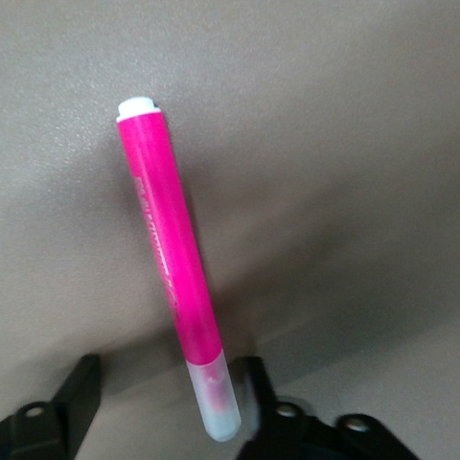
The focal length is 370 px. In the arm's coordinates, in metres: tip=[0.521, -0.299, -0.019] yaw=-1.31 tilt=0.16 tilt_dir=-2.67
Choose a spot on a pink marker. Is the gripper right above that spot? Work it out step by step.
Pink marker: at (142, 126)
Where the gripper would land: (172, 374)
Offset right in the image ≈ -0.005 m
Offset up in the image ≈ 0.104 m
Image right, in the arm's axes = (cos(yaw), sin(yaw)) = (cos(-1.31), sin(-1.31)) = (0.258, -0.966)
Image up, in the arm's axes = (-sin(yaw), cos(yaw)) = (0.966, 0.258)
Move = offset right × image right + offset up × image up = -0.005 × (0.258, -0.966) + 0.104 × (0.966, 0.258) = (0.099, 0.032) m
Goal = tip + move = (0.521, -0.299) + (0.099, 0.032) = (0.620, -0.267) m
Distance to move = √(0.099² + 0.032²) = 0.104 m
Lined up (within 0.02 m)? 0.104 ≥ 0.02, so no
